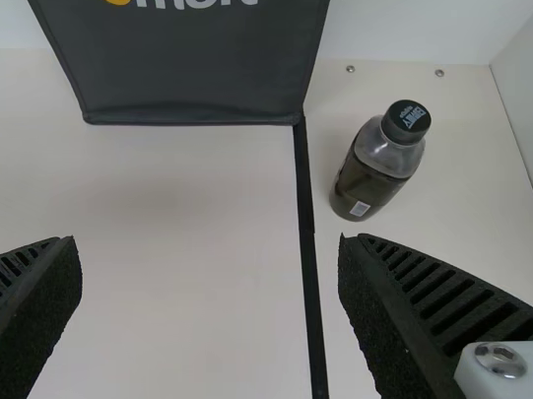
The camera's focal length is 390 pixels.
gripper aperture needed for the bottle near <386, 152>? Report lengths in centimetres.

It measures about 6.4 cm.

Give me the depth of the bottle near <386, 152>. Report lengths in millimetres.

I'd estimate 361 mm.

